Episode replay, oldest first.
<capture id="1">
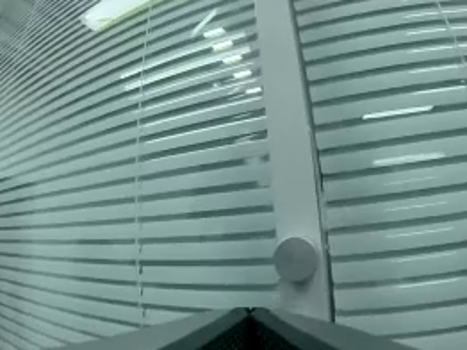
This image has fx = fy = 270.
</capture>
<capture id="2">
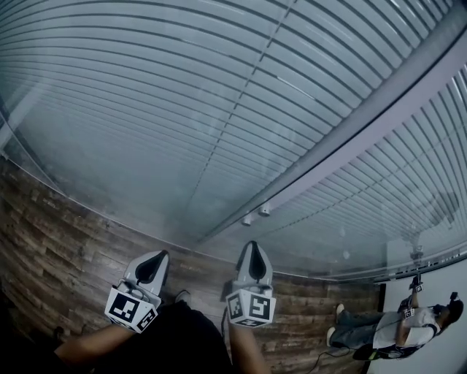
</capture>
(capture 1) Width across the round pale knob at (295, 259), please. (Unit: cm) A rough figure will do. 3 centimeters
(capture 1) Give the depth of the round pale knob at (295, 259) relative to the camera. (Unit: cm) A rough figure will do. 18 centimeters
